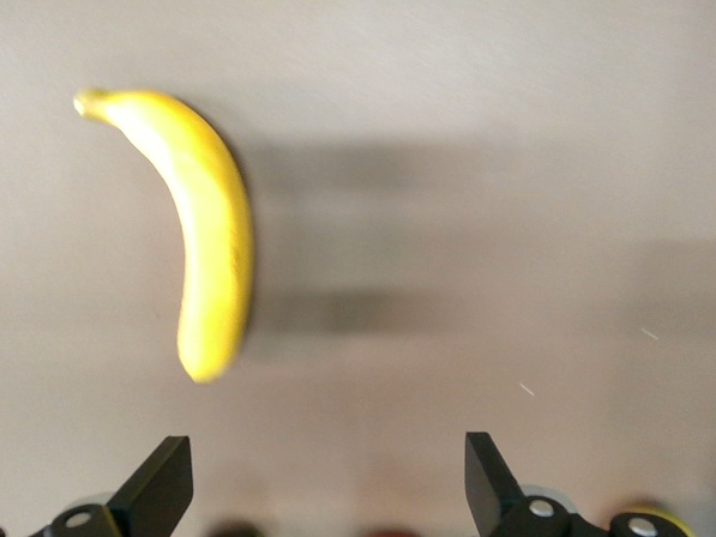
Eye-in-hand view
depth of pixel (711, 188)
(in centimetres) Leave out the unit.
27.5
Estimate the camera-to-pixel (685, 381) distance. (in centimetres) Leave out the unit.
31.8
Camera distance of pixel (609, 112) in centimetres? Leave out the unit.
26.4
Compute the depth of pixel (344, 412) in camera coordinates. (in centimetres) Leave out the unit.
34.3
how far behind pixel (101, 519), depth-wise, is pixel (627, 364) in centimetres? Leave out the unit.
21.3
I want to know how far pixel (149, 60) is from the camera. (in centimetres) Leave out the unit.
27.1
